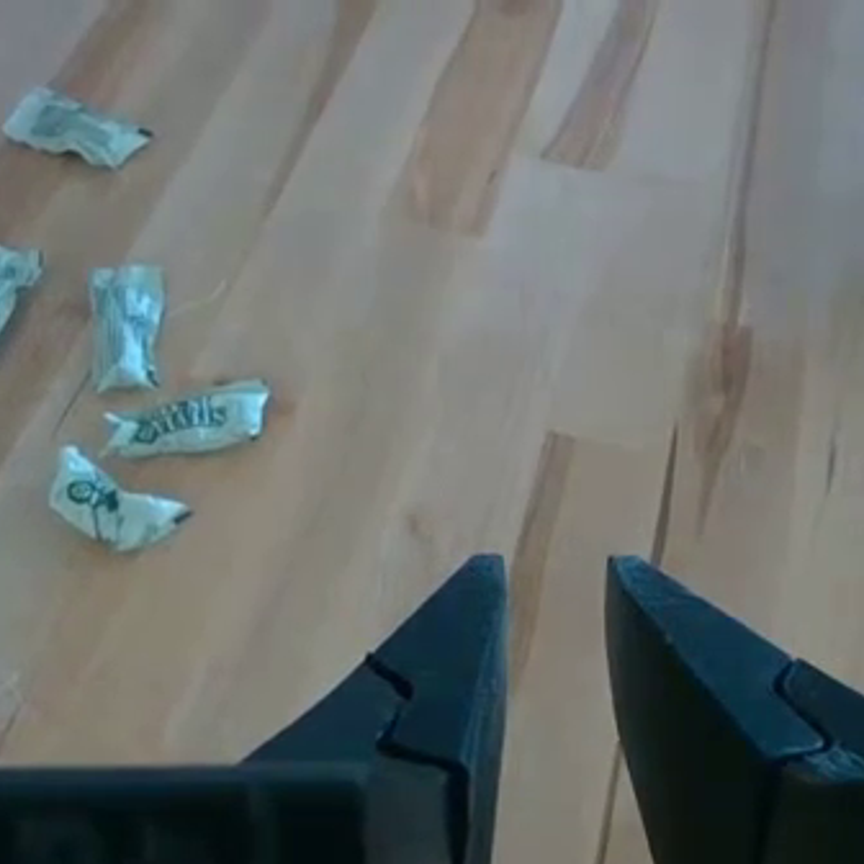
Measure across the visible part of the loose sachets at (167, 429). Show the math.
True size ~ 5.4 cm
Endpoints: (105, 445), (265, 406)
Size in the image = sqrt((265 - 105)**2 + (445 - 406)**2) = 165 px
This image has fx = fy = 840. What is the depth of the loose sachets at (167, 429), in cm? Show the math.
Distance from the camera = focal length * true size / size in the image = 840 * 5.4 / 165 = 27.5 cm
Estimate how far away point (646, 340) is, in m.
0.315
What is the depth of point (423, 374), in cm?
30.5
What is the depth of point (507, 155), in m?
0.358
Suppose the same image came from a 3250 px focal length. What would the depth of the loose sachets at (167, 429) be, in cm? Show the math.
Distance from the camera = focal length * true size / size in the image = 3250 * 5.4 / 165 = 106.4 cm
